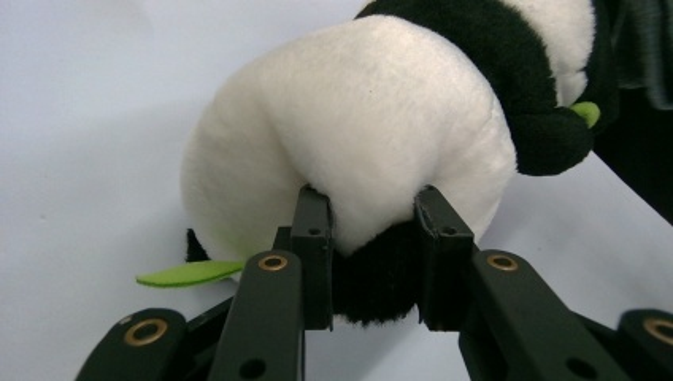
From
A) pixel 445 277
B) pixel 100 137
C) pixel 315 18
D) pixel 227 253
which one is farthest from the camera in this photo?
pixel 315 18

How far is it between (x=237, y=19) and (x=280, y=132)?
9.37 inches

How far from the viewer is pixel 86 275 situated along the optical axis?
14.2cm

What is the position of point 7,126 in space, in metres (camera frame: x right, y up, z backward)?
(-0.155, 0.030, -0.161)

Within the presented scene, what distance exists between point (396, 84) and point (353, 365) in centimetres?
13.5

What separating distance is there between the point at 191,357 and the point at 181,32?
9.85 inches

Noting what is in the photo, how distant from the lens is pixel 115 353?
5.2 centimetres

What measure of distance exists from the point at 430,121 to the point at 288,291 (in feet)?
0.224

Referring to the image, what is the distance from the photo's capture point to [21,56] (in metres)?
0.184

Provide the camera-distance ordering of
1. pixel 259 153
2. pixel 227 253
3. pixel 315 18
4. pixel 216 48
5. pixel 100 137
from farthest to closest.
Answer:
pixel 315 18 → pixel 216 48 → pixel 100 137 → pixel 227 253 → pixel 259 153

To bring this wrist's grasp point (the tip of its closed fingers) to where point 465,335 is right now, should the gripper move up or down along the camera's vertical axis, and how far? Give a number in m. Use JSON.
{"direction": "down", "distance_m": 0.025}

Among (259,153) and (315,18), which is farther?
(315,18)

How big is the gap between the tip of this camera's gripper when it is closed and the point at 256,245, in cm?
4.6

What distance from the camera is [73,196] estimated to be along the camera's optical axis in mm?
157

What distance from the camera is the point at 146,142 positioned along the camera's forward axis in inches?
7.38

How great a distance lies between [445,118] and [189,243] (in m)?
0.131

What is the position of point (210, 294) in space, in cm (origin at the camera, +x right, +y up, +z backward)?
(-5.8, -4.8, -15.9)

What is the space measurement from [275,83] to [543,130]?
0.403ft

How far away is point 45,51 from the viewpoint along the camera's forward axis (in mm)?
191

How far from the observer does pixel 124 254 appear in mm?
153

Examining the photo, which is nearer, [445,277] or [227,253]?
[445,277]

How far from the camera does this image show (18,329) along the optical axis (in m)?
0.124

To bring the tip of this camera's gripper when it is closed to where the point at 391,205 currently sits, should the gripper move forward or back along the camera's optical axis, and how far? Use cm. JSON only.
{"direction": "back", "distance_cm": 2.0}

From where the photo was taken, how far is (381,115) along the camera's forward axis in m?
0.103

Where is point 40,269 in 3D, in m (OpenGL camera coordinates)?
(-0.118, -0.031, -0.137)

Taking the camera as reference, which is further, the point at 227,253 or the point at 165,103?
the point at 165,103

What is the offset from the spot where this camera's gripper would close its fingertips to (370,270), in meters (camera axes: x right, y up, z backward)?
(0.000, -0.014, 0.019)
